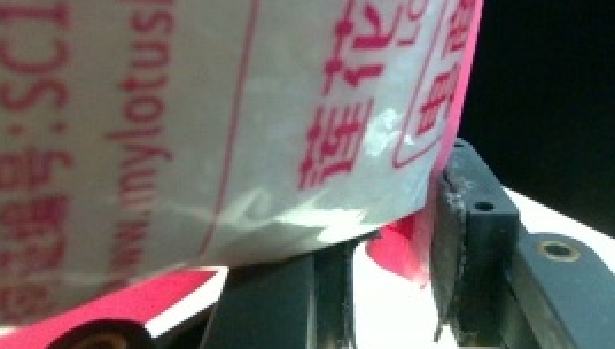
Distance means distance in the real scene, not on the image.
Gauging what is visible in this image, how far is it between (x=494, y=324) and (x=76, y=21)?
7.2 centimetres

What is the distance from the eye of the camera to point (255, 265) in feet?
0.232

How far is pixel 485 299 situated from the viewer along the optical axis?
0.078 meters

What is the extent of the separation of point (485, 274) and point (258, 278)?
0.115ft

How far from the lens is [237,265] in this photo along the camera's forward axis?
0.070m

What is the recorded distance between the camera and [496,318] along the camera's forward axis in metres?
0.079

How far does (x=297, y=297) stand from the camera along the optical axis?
6.4 centimetres

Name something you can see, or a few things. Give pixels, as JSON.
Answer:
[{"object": "bag", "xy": [143, 79]}]

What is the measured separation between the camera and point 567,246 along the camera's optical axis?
0.070 meters

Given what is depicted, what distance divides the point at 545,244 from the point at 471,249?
1.0 cm

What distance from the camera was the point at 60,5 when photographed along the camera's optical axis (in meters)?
0.042

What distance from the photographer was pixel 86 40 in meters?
0.045

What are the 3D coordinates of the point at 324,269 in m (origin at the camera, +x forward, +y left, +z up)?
(0.081, -0.003, -0.015)

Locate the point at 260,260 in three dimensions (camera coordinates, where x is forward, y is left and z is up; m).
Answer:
(0.071, 0.006, -0.012)

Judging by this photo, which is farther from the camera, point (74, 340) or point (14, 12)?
point (74, 340)
